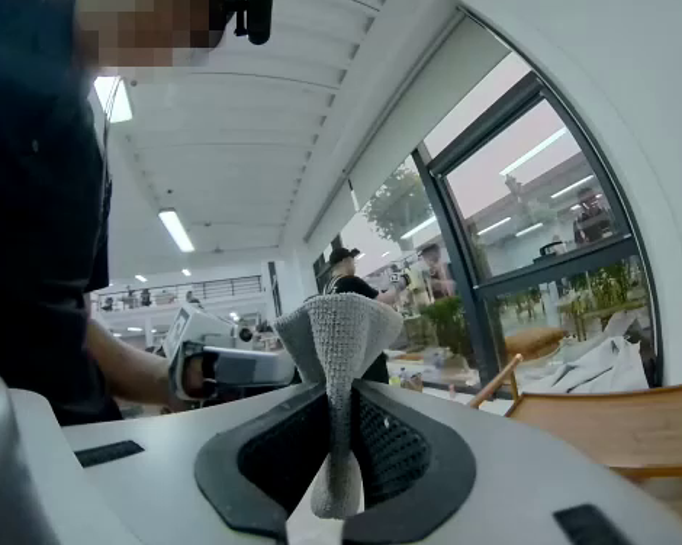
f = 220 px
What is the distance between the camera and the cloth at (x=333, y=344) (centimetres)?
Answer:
I'd say 10.1 centimetres.
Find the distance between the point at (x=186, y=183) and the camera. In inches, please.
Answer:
Its depth is about 84.4 inches.
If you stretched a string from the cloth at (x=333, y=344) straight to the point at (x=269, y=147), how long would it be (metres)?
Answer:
Close to 2.500 metres.
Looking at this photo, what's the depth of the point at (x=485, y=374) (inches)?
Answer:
Roughly 42.5 inches from the viewpoint.
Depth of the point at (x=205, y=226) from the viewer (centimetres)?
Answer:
Approximately 300.8 centimetres.
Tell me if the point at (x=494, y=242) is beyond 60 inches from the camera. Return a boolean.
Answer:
False
